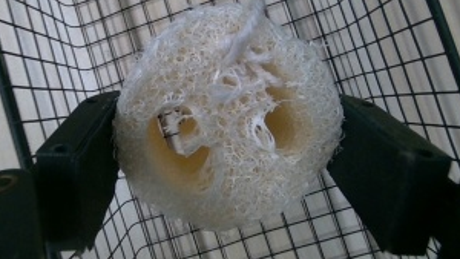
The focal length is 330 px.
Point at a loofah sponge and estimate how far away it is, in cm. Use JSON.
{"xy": [229, 118], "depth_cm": 7.3}
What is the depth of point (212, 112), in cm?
7.3
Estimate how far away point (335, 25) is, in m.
0.183
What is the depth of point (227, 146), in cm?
7.4
